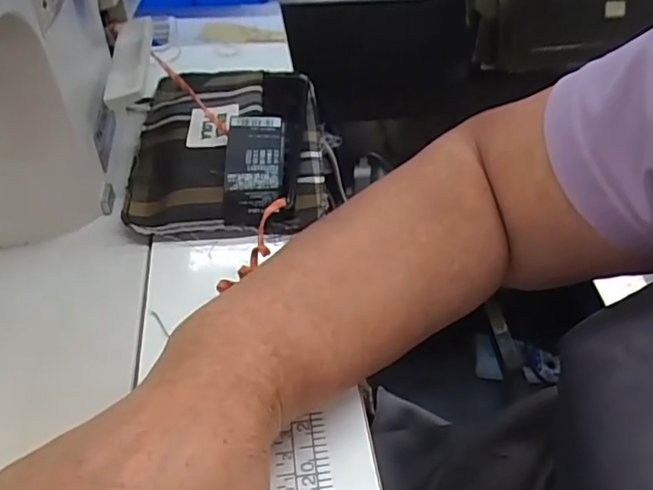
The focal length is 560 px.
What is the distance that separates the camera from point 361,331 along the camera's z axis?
24.8cm

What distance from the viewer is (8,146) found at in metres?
0.306

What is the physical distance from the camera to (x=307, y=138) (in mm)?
413

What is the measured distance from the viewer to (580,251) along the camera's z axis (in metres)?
0.298

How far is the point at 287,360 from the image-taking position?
22.8 centimetres

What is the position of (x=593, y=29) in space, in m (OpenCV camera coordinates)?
(0.306, -0.248, 0.636)

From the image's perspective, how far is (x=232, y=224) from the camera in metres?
0.345

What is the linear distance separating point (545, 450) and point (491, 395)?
29.74 inches

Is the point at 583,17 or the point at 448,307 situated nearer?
the point at 448,307

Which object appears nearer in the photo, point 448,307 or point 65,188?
point 448,307

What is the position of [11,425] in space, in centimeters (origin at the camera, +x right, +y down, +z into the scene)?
(-14.5, 8.3, 26.6)

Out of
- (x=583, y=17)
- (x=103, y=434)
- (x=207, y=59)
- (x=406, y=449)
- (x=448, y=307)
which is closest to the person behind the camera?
(x=103, y=434)

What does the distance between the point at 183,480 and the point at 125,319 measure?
0.153 metres

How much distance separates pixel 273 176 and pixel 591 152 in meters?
0.182

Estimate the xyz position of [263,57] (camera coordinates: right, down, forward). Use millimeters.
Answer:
(-65, -194, 588)

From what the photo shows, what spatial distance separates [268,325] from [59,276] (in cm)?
16.3

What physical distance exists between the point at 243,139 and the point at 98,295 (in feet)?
0.442

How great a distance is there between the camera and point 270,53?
0.581m

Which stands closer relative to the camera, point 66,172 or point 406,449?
point 66,172

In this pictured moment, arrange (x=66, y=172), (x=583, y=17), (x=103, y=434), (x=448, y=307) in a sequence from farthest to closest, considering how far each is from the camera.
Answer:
(x=583, y=17) > (x=66, y=172) > (x=448, y=307) > (x=103, y=434)

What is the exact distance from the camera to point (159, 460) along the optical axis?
0.605ft

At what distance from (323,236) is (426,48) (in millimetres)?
757

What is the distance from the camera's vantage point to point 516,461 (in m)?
0.400
